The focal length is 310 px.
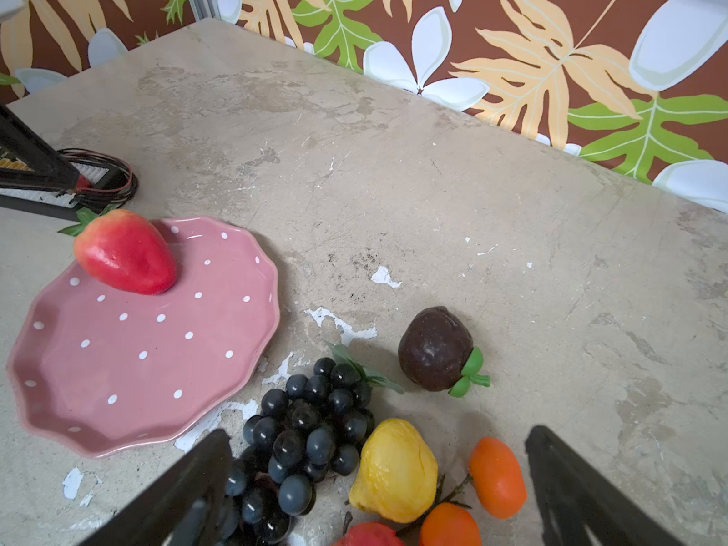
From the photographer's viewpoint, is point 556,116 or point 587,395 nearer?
point 587,395

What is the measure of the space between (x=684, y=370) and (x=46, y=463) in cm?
52.8

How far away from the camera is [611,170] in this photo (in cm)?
46.1

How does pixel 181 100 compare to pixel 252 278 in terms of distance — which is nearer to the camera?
pixel 252 278

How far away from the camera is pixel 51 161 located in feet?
0.771

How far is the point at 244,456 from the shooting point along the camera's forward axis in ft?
0.650

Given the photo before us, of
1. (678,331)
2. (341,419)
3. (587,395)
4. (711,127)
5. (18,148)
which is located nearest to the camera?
(341,419)

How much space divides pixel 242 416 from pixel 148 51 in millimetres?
598

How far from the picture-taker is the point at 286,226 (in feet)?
1.129

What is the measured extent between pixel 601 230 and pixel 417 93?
0.365 metres

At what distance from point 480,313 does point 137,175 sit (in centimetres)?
41.7

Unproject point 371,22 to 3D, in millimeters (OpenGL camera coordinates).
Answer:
(14, 385, -503)

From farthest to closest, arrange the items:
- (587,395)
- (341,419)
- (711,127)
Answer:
(711,127) → (587,395) → (341,419)

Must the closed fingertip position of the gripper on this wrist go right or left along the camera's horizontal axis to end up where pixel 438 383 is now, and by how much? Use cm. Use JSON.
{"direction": "right", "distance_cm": 5.1}

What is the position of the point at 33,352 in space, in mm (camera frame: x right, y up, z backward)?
(-253, -57, -245)

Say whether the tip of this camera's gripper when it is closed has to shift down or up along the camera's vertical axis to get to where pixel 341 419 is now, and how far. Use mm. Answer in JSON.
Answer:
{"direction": "down", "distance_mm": 40}

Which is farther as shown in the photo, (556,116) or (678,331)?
(556,116)

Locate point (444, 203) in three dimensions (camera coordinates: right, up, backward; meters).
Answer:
(0.101, 0.080, -0.376)

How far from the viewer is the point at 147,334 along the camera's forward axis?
0.263m

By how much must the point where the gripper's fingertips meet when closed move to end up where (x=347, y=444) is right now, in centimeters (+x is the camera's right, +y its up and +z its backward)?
(-1.5, -5.2, -10.2)

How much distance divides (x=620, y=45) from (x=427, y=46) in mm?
257

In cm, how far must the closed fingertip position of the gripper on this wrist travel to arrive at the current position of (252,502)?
12.7

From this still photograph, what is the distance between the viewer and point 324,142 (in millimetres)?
426

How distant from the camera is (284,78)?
0.506 m

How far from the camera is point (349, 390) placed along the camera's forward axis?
8.62 inches

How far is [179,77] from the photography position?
0.490 m

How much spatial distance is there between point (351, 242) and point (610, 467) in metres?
0.289
